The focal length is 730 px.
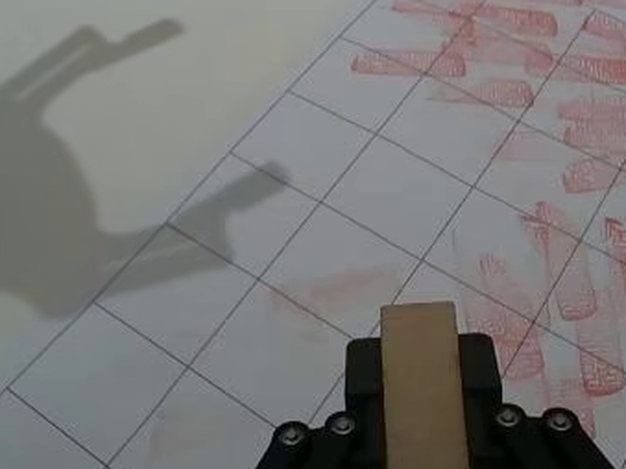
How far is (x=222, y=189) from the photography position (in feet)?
0.823

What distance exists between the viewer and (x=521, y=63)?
25.8 centimetres

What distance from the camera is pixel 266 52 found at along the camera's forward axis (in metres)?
0.275

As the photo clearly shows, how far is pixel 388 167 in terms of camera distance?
24.7 centimetres

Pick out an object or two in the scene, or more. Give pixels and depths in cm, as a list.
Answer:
- paper [364, 191]: 24.4 cm
- small tan wooden block [423, 423]: 15.4 cm

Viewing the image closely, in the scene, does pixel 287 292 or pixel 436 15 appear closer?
pixel 287 292

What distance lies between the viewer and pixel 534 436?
144 millimetres

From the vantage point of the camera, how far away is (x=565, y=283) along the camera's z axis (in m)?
0.219

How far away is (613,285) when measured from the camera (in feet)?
0.710

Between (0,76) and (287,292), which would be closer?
(287,292)

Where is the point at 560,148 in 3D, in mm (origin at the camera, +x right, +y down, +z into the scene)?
(85, -29, 241)

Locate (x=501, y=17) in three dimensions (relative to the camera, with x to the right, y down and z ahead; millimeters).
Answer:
(72, -84, 268)

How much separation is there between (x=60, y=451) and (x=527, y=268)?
14.5cm

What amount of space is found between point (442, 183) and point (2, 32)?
18.5 cm

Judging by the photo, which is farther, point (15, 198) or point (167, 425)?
point (15, 198)

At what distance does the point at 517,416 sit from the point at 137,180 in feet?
0.520

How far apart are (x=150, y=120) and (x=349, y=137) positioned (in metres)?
0.073

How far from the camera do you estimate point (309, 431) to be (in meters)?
0.151
